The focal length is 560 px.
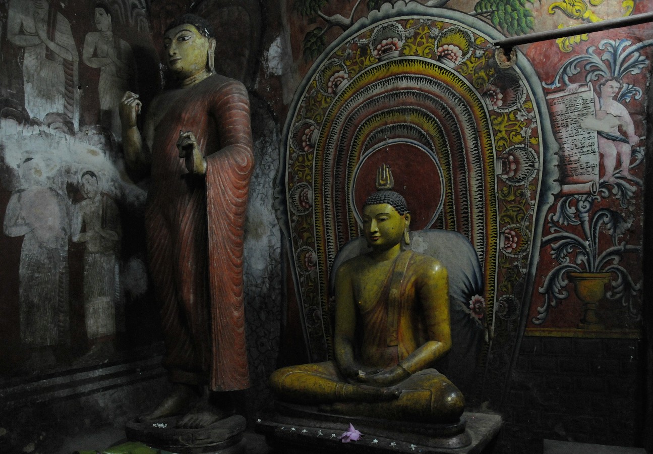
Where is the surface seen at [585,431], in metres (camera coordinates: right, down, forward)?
(1.41, 1.12, 3.05)

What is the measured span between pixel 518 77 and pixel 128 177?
8.89 feet

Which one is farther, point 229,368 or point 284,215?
point 284,215

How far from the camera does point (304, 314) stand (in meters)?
3.95

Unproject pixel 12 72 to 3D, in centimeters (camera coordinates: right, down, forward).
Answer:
(-189, -92, 335)

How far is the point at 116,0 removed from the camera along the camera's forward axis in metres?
4.13

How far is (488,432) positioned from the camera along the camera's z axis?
2947 mm

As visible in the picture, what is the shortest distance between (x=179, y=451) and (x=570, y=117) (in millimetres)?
2878

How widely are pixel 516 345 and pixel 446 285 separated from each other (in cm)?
55

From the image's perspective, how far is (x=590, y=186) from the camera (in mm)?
3129

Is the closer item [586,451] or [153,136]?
[586,451]

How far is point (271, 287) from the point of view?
4066 millimetres

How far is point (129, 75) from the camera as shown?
415 cm

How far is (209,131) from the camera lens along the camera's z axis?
347 cm

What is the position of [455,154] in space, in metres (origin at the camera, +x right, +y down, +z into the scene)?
(0.81, -0.46, 3.51)

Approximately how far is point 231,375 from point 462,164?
1880 mm

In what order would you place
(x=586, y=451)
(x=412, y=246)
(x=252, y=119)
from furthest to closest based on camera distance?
(x=252, y=119) → (x=412, y=246) → (x=586, y=451)

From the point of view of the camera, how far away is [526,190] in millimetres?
3289

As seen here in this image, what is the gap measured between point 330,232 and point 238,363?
44.9 inches

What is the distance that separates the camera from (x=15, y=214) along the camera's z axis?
10.8 ft

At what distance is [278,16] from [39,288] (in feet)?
8.21

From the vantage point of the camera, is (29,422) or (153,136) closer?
(29,422)

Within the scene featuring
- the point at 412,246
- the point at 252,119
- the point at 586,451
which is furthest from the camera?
the point at 252,119
